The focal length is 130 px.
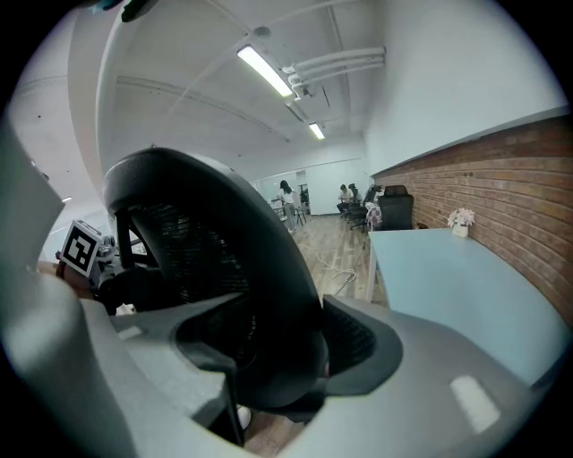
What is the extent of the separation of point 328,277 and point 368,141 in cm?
444.7

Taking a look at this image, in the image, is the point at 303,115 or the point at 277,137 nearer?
the point at 303,115

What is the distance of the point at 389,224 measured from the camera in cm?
178.1

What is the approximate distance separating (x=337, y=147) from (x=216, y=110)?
4534 millimetres

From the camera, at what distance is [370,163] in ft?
13.372

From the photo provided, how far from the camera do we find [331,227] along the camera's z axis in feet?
13.596

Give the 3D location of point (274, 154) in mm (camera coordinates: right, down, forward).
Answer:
(-627, -3509, 5918)

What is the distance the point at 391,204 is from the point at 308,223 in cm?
351.1

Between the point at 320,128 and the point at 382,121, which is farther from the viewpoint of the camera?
the point at 320,128

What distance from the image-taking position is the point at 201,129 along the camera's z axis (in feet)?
9.600

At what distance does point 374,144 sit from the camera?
2.887m

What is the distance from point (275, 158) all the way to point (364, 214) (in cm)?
476.4

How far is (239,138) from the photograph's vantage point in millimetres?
4153

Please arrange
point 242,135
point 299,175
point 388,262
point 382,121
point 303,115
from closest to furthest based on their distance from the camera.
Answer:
1. point 388,262
2. point 382,121
3. point 303,115
4. point 242,135
5. point 299,175

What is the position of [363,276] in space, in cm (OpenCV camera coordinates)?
(106.2, 68.2, 166.9)

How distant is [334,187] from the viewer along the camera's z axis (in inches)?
214.09

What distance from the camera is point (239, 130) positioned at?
364.8 cm
